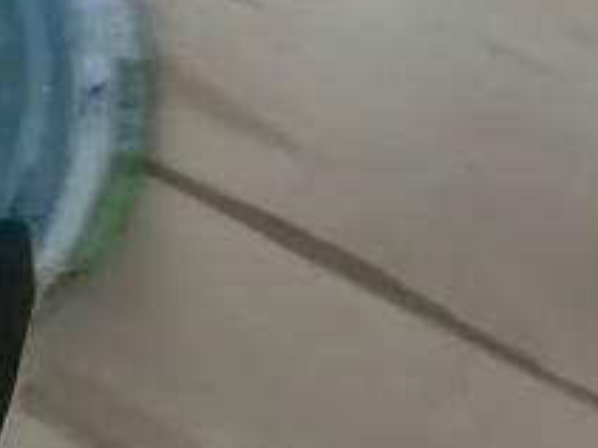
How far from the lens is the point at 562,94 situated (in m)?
0.132

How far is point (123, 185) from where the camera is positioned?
0.138 m

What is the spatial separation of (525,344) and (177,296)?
52 millimetres

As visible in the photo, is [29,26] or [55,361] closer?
[29,26]

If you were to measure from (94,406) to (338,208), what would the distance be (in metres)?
0.050

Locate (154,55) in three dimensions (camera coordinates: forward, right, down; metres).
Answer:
(0.144, -0.023, -0.027)

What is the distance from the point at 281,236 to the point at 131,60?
3.5 centimetres

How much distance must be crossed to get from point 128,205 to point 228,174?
0.052 feet

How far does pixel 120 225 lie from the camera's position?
0.470ft

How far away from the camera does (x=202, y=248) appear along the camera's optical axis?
144 mm

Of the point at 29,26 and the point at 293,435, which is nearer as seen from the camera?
the point at 29,26

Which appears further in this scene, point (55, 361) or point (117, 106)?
point (55, 361)

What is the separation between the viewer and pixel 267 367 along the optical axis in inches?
5.66

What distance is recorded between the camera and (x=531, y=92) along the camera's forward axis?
5.24 inches

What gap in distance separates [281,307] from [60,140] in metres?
0.044

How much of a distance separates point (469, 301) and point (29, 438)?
7.3 cm

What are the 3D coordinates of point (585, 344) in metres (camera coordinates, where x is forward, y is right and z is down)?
(0.135, 0.040, 0.017)

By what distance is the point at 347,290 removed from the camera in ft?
0.461

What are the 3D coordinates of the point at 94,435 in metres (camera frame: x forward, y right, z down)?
(0.150, -0.032, 0.033)

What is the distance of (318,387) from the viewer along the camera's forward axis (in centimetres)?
14.2

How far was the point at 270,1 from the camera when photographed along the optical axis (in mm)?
139
